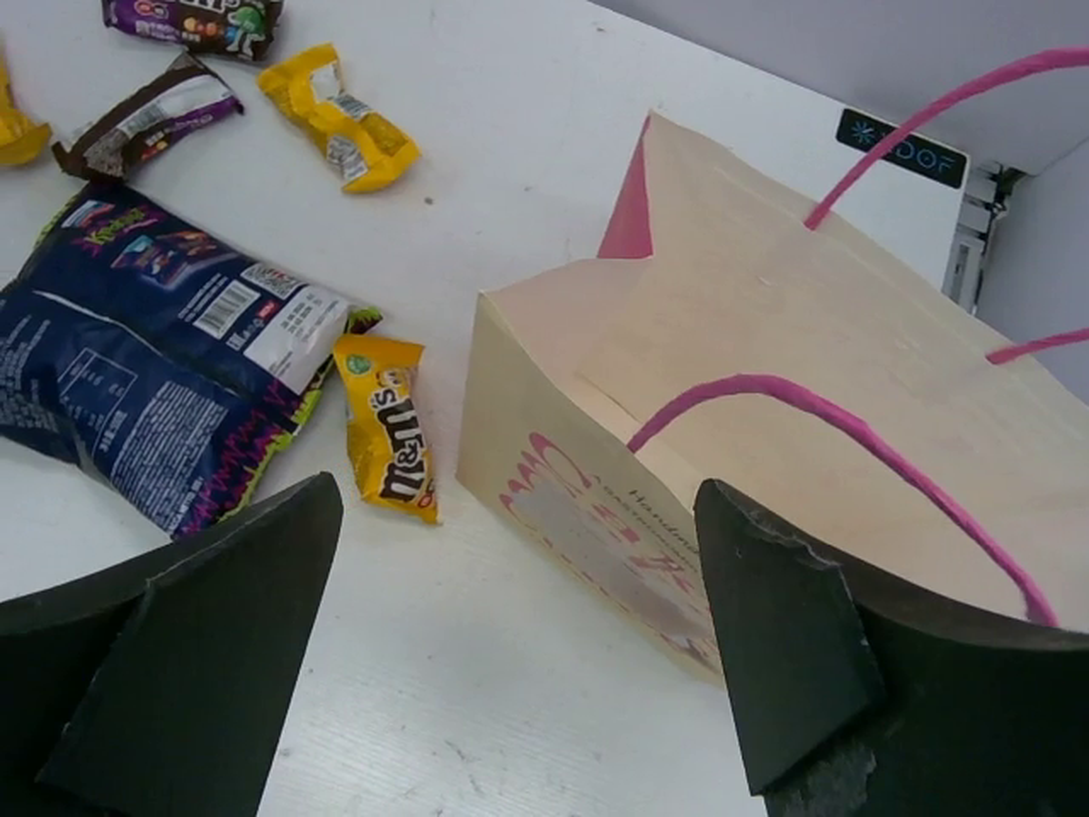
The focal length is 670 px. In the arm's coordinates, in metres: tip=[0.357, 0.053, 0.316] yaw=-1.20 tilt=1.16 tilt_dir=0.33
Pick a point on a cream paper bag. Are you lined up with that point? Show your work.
Cream paper bag: pixel (834, 297)
Spot straight below the gripper: (491, 563)
Gap right in the image ≈ 0.114 m
Gap up in the image ≈ 0.081 m
Image right, in the arm's axes = (cos(yaw), sin(yaw)) = (cos(-1.20), sin(-1.20)) = (0.362, -0.932)
Image up, in the arm's axes = (-sin(yaw), cos(yaw)) = (0.932, 0.362)
Move = gap right × image right + gap up × image up = 0.114 × (0.362, -0.932) + 0.081 × (0.932, 0.362) = (0.117, -0.077) m
Goal = tip + move = (0.357, 0.053) + (0.117, -0.077) = (0.474, -0.024) m
Length of the move = √(0.117² + (-0.077)²) = 0.140 m
Lined up (within 0.02 m)? 0.140 ≥ 0.02, so no
